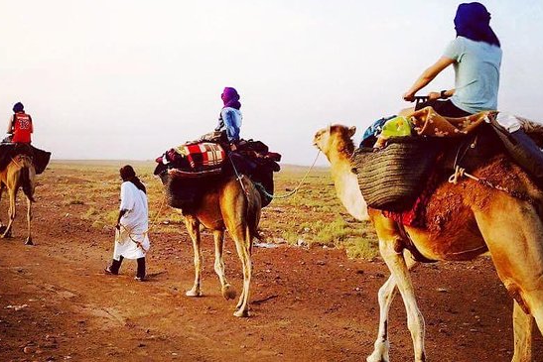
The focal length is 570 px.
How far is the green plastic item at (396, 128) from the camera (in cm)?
548.0
